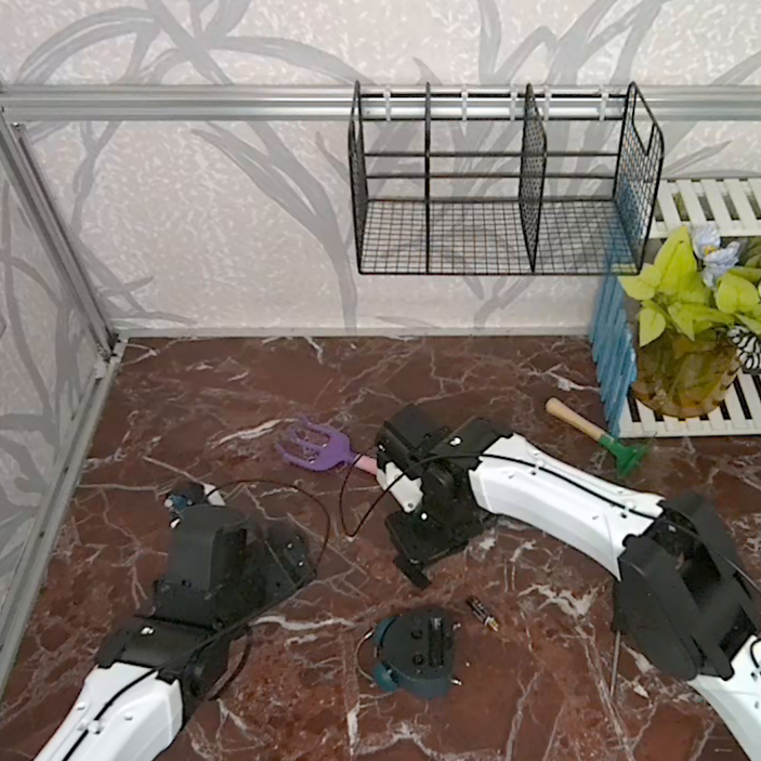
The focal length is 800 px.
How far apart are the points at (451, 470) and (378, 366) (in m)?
0.477
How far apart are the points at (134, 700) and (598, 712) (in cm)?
51.3
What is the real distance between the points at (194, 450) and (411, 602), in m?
0.380
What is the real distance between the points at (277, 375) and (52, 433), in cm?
32.9
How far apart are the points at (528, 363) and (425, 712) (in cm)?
53.7
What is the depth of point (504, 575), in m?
0.975
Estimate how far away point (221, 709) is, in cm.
87.3
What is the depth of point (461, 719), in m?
0.869
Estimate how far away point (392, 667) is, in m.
0.854
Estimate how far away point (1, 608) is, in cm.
99.9
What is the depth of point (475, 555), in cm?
99.2
